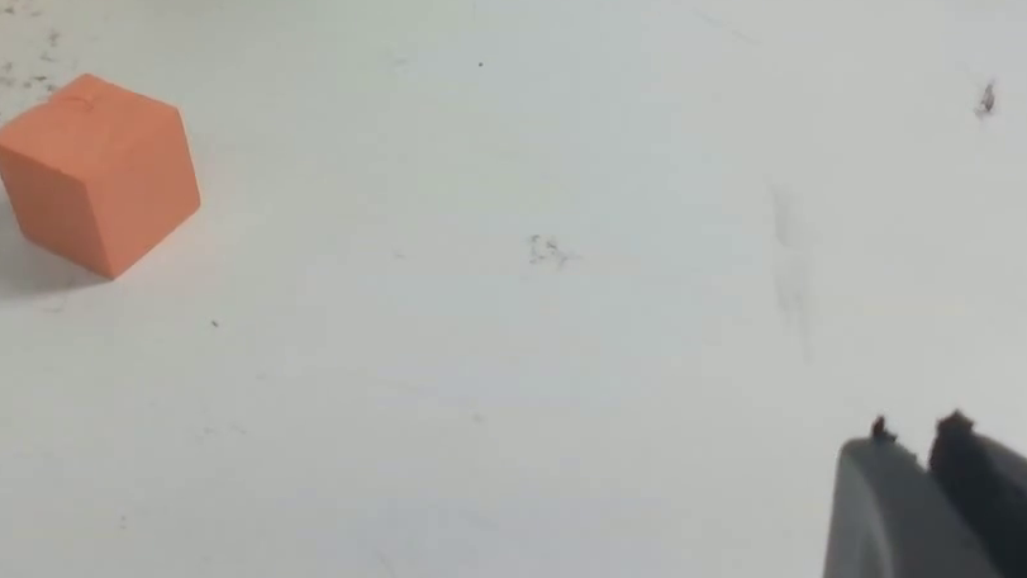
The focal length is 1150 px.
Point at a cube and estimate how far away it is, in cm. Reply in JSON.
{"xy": [91, 152], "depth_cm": 29.1}
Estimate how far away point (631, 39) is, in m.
0.38
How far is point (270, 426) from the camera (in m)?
0.27
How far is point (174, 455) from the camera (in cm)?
26.4
